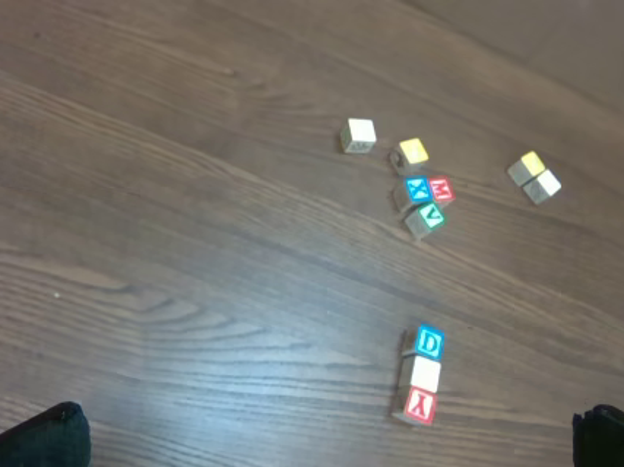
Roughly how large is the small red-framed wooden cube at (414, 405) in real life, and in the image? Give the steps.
True size ≈ 3.8 cm
Edge pixels: (395, 401), (434, 410)
Apparent size = √((434 − 395)² + (410 − 401)²) = 40 px
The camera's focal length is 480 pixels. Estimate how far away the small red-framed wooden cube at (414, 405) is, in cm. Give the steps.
Depth = focal length × true size ÷ apparent size = 480 × 3.8 ÷ 40 = 45.6 cm
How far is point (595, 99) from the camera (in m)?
0.777
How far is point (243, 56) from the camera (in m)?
0.565
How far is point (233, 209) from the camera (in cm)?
49.8
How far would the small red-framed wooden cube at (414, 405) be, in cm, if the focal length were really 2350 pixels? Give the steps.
Depth = focal length × true size ÷ apparent size = 2350 × 3.8 ÷ 40 = 223.2 cm
